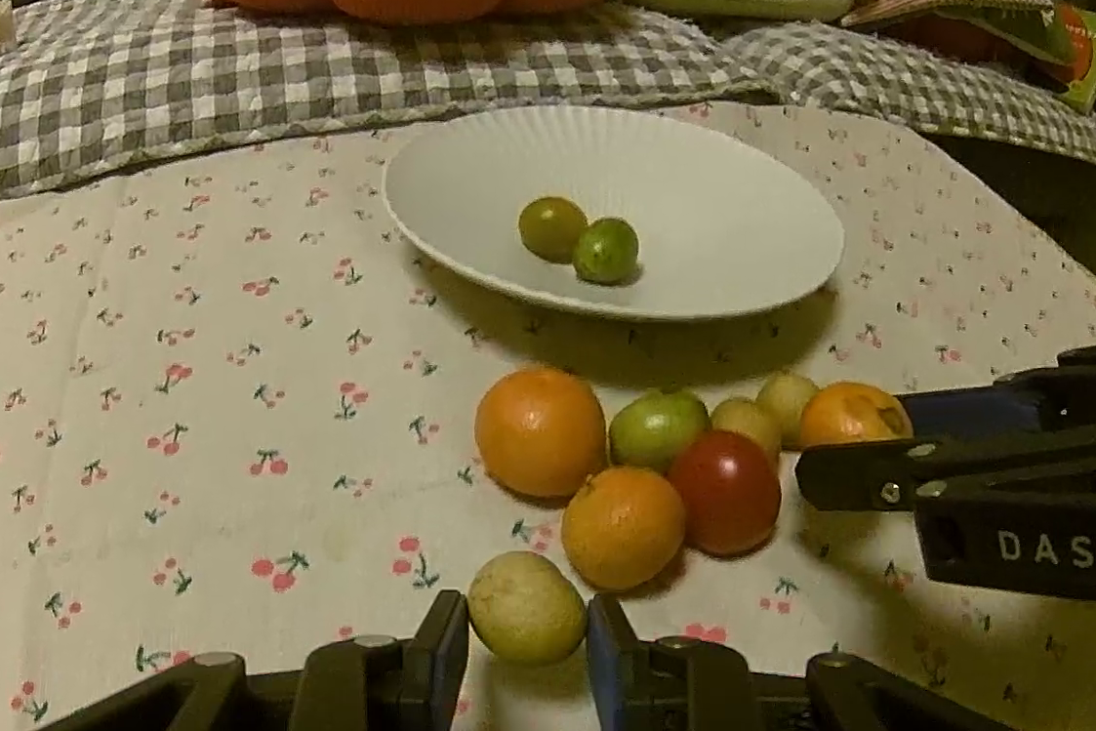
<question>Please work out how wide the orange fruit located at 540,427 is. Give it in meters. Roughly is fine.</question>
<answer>It's about 0.04 meters across.</answer>
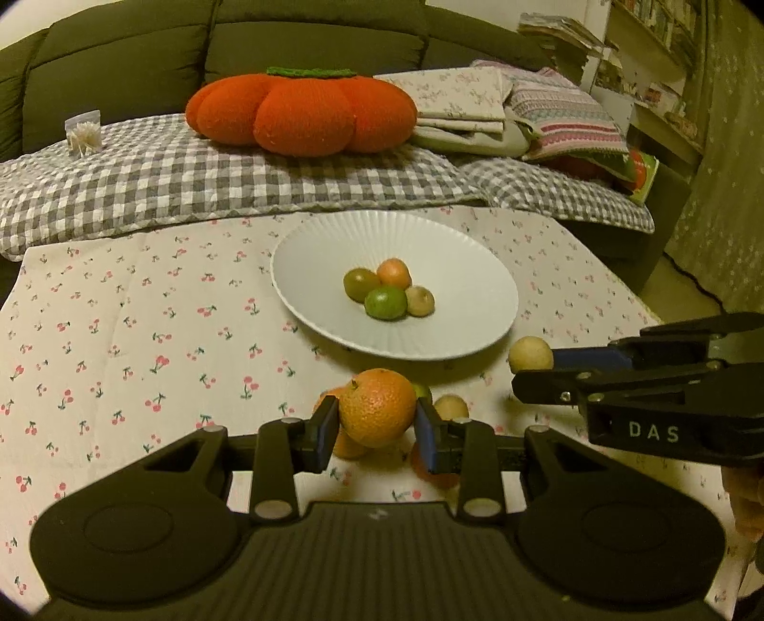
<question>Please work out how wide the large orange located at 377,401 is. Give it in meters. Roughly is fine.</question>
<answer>It's about 0.03 meters across.</answer>
